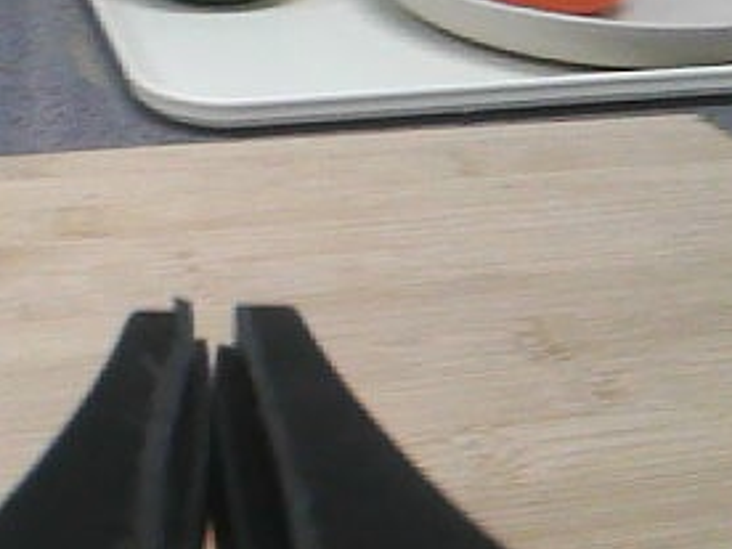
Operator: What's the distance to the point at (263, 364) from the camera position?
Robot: 11.0 cm.
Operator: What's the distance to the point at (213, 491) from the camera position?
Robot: 11.7 cm.
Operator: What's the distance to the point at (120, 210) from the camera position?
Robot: 36.7 cm.
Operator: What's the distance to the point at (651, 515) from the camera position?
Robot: 28.3 cm.
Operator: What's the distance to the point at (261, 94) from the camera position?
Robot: 48.1 cm.
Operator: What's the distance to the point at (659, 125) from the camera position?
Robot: 45.3 cm.
